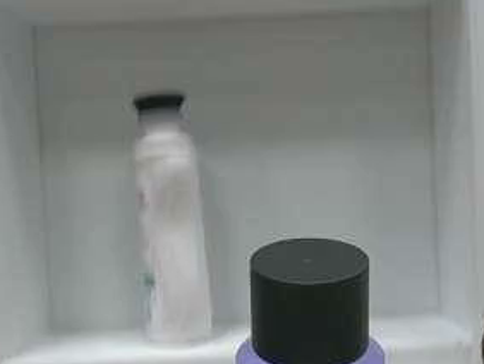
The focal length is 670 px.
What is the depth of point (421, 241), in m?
0.458
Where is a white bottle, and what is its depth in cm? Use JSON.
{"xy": [172, 222], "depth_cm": 39.2}
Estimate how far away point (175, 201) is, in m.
0.391
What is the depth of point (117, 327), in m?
0.460
